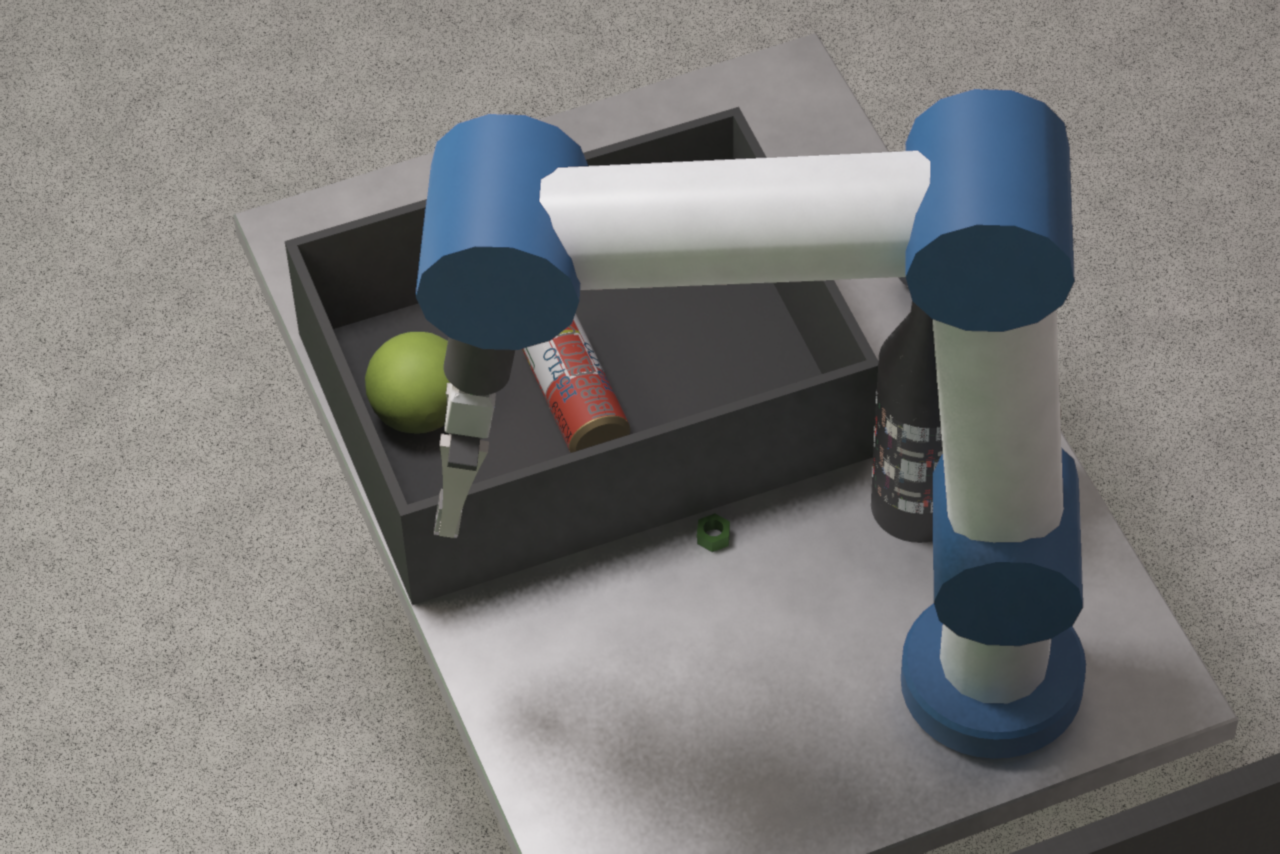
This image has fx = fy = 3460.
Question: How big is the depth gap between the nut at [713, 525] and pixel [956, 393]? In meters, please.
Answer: 0.42 meters

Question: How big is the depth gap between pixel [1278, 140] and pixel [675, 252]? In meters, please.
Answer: 1.66 meters

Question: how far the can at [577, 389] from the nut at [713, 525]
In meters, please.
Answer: 0.16 meters

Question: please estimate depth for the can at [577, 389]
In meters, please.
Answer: 2.81 meters

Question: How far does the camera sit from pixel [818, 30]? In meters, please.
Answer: 4.04 meters

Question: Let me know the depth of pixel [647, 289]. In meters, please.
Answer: 2.94 meters

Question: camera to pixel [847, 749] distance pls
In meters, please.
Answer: 2.66 meters

